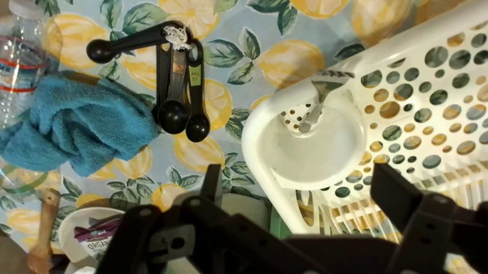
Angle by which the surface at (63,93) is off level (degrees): 64°
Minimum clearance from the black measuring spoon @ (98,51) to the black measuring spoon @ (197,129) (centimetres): 2.0cm
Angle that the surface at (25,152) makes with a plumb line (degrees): 63°
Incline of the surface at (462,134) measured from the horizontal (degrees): 2°
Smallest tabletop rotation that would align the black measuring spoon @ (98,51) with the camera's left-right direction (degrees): 14°
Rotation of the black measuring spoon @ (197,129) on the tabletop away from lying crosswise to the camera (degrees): 87°
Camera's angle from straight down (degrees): 28°
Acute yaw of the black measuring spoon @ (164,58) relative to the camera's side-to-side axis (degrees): 80°
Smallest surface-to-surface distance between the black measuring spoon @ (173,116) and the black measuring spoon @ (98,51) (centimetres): 1.3cm
